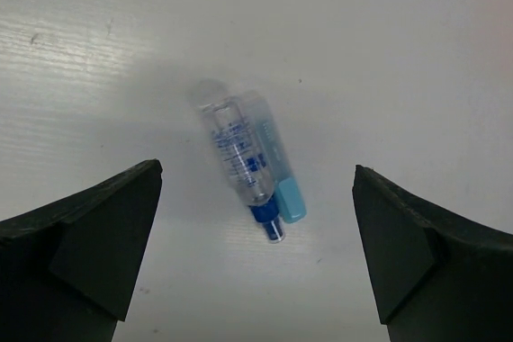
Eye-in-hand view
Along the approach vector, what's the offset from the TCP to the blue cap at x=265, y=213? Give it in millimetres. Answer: 53
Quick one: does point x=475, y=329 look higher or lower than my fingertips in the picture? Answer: lower
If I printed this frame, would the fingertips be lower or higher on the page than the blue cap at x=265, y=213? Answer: higher
